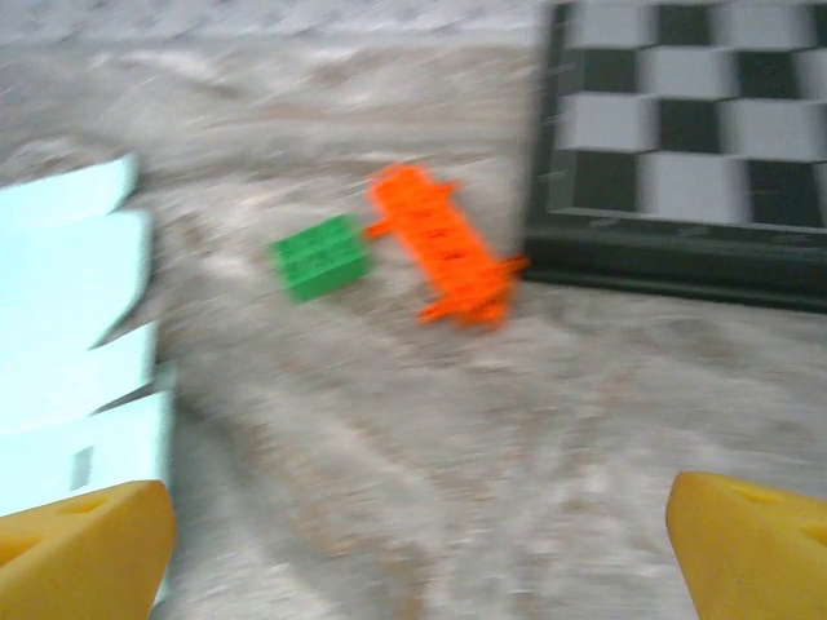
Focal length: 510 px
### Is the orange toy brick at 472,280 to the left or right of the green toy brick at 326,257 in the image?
right

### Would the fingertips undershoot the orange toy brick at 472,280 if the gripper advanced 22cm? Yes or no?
no

